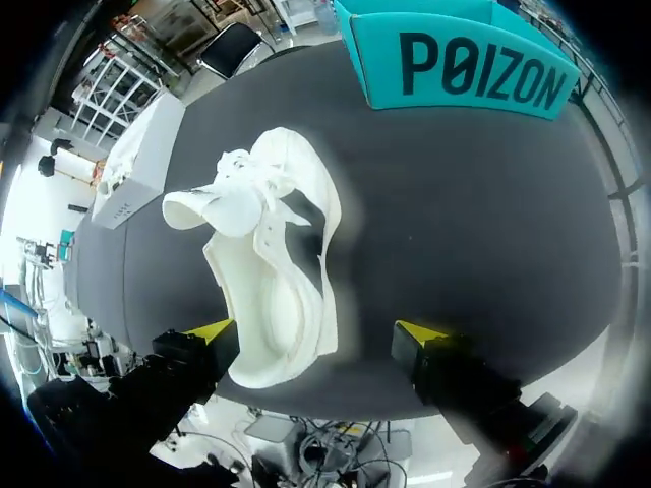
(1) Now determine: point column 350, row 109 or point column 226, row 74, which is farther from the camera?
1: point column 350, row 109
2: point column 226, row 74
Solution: 2
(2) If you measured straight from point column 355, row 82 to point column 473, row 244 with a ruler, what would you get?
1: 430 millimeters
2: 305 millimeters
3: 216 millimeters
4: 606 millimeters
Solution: 2
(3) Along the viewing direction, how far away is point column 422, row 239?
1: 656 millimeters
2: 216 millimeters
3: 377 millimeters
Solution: 2
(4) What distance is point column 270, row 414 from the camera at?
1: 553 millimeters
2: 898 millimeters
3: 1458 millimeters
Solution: 2
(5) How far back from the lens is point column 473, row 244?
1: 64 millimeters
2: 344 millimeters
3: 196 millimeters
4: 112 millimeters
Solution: 3
